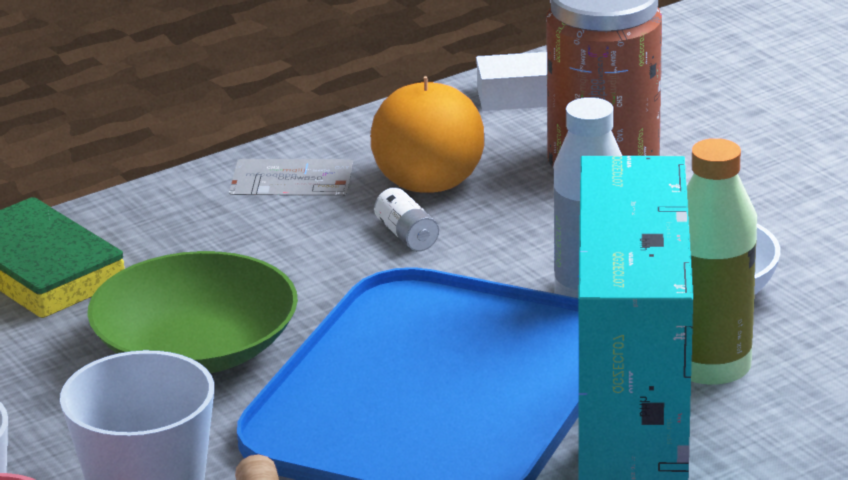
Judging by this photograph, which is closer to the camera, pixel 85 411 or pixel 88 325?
pixel 85 411

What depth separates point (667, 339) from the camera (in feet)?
4.55

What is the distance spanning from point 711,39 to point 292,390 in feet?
1.94

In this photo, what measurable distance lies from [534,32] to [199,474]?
8.331ft

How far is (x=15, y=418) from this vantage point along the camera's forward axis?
1658 mm

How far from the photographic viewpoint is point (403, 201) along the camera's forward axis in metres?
1.83

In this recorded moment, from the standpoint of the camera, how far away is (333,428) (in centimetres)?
163.2

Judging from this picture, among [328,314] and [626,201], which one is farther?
[328,314]

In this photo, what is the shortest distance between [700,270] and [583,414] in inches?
9.56

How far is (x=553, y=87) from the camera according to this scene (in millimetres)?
1878

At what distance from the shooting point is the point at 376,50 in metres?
3.98

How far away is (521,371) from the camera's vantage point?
168.2 cm

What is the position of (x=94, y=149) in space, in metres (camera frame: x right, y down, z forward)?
(-0.468, -0.128, 3.730)

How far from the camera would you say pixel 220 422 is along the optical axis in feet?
5.41

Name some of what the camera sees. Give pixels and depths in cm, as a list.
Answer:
- sponge (51, 258): 178.2 cm
- tray (423, 384): 167.2 cm

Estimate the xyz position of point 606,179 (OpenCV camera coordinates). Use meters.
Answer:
(0.103, -0.034, 1.488)

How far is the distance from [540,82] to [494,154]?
0.282 ft
